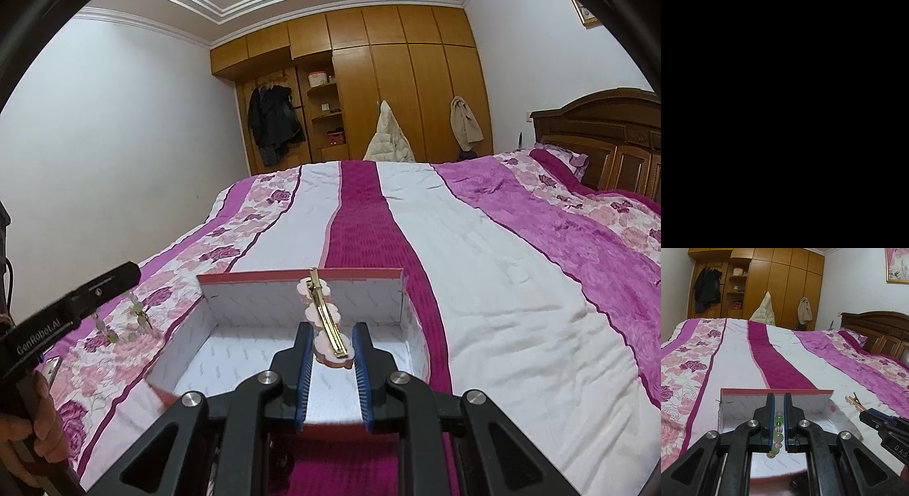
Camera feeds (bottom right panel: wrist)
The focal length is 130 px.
Input: Kindly provide the distance between the point at (669,379) and the point at (822,360).
(a) 1414 millimeters (b) 263 millimeters (c) 461 millimeters (d) 808 millimeters
Output: d
Input: What's the distance from my viewpoint to the point at (875,384)?
(a) 1085 millimeters (b) 1917 millimeters (c) 614 millimeters
Output: c
Input: closer to camera: the point at (760,337) or the point at (676,295)?
(a) the point at (760,337) (b) the point at (676,295)
Output: a
Input: Which one is closer up, the point at (743,379) or the point at (762,373)?
(a) the point at (743,379) (b) the point at (762,373)
Output: a
